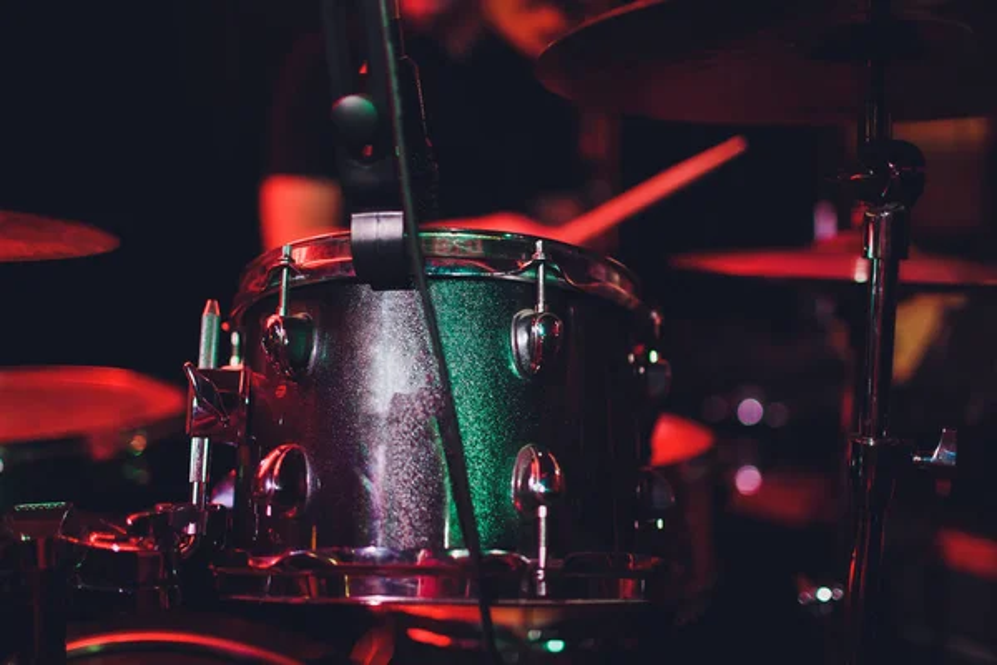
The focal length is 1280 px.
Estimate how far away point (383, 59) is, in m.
0.63
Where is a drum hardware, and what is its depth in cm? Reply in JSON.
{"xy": [203, 443], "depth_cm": 83.0}
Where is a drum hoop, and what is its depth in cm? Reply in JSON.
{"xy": [449, 263], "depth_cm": 79.4}
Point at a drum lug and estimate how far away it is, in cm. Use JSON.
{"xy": [537, 499], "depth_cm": 78.4}
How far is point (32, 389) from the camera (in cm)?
111.6
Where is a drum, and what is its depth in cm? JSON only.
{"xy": [384, 423], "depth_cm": 79.4}
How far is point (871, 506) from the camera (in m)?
0.83
